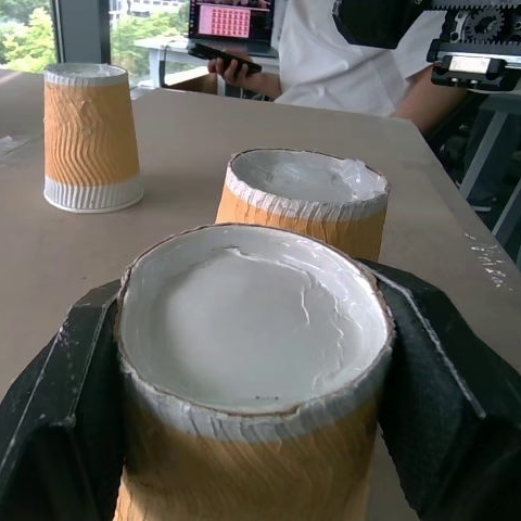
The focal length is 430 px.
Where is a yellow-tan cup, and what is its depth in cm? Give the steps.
Position in the image: (327, 198)
Edges: (226, 180), (385, 215)
Size in the image = √((385 − 226)² + (215 − 180)²) = 163 px
Actual size ≈ 5.3 cm
Distance = focal length × actual size / size in the image = 430 × 5.3 / 163 = 14.0 cm
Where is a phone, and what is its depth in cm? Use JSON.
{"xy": [201, 51], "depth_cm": 86.6}
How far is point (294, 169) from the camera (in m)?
0.156
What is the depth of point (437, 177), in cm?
40.4
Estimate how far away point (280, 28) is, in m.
1.182
